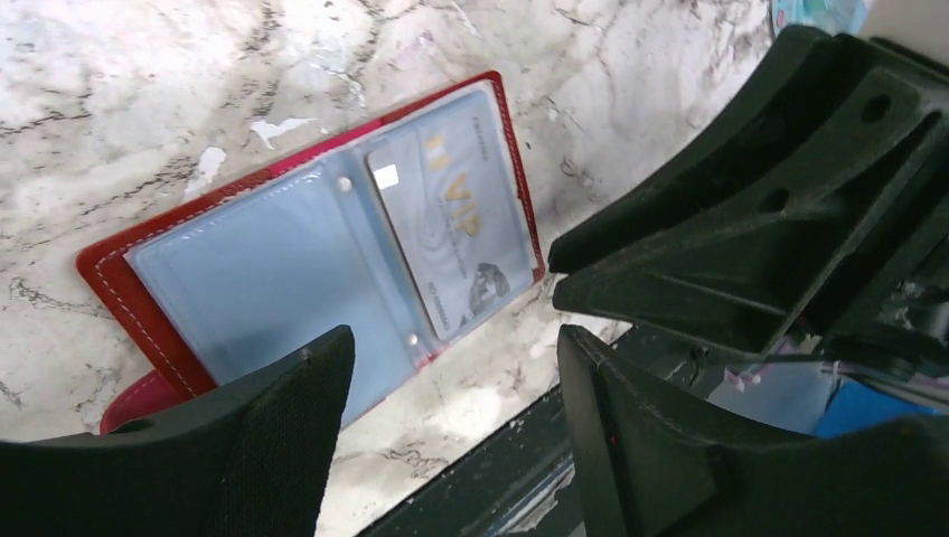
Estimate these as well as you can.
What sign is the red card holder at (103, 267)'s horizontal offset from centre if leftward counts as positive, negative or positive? positive
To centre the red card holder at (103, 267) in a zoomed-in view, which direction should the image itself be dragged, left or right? right
